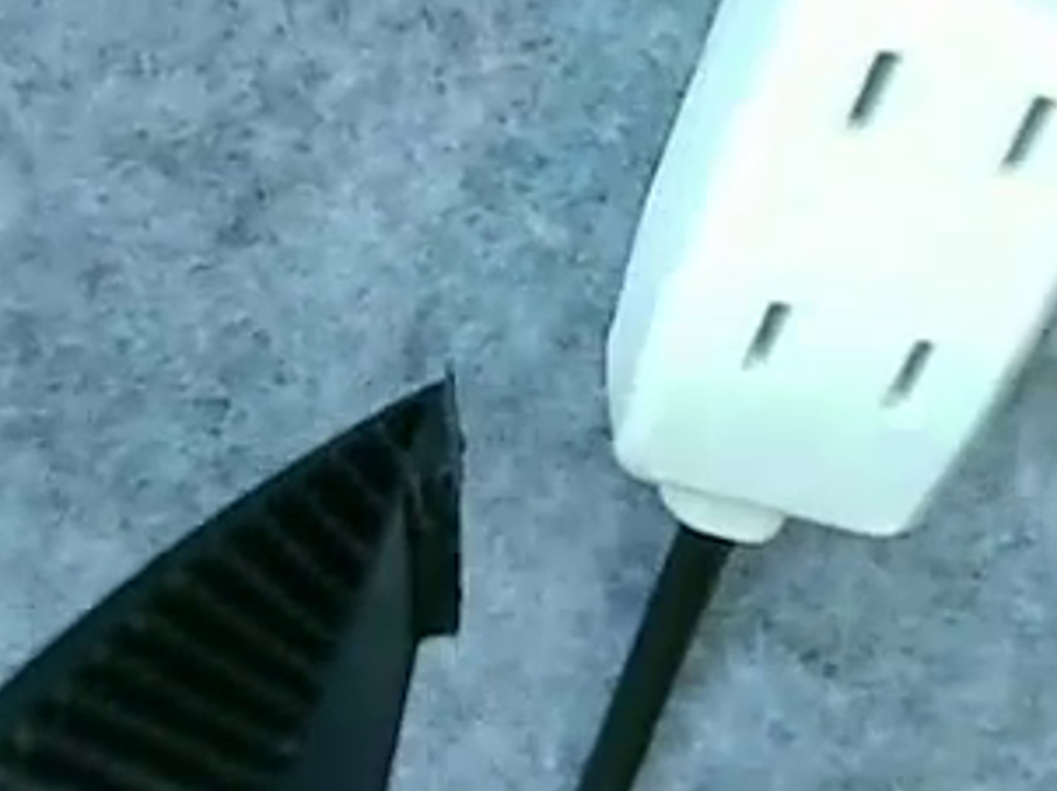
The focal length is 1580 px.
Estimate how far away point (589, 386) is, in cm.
14.8
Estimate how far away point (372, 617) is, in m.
0.11
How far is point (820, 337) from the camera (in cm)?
12.1
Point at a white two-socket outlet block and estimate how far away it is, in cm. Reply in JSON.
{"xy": [925, 96], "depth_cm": 11.1}
